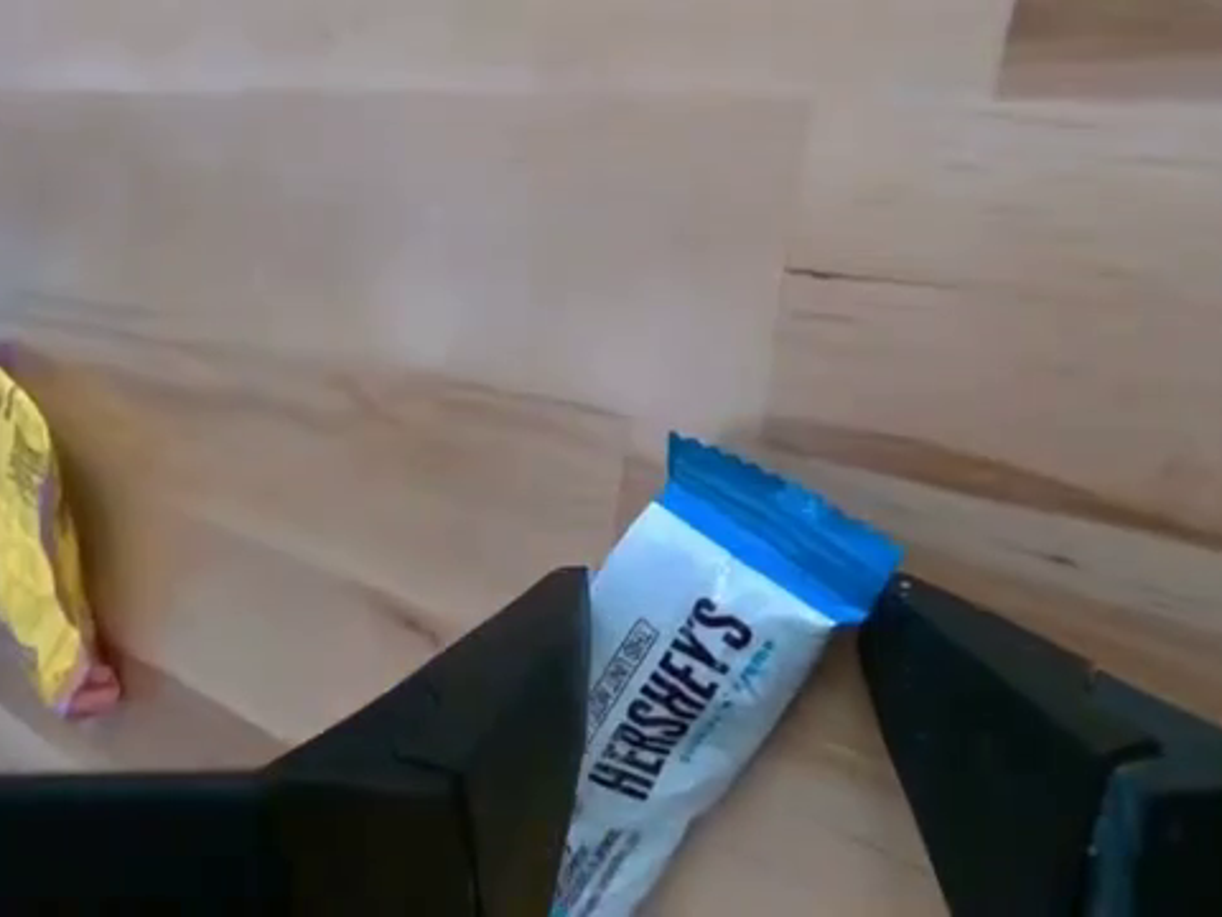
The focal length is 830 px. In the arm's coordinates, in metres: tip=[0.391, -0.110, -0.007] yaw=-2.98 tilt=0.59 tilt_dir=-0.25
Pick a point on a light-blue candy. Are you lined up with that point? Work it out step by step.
Light-blue candy: pixel (688, 689)
Where the gripper would land: (745, 600)
Offset right in the picture ≈ 0.000 m
Offset up in the picture ≈ -0.008 m
Picture right, in the arm's axes = (cos(yaw), sin(yaw)) = (cos(-2.98), sin(-2.98)) = (-0.987, -0.161)
Picture up, in the arm's axes = (-sin(yaw), cos(yaw)) = (0.161, -0.987)
Move = offset right * picture right + offset up * picture up = 0.000 * (-0.987, -0.161) + (-0.008) * (0.161, -0.987) = (-0.001, 0.008) m
Target = tip + move = (0.391, -0.110) + (-0.001, 0.008) = (0.390, -0.102) m
Length of the move = sqrt((-0.001)^2 + 0.008^2) = 0.008 m
Lined up (within 0.02 m)? 0.008 < 0.02, so yes
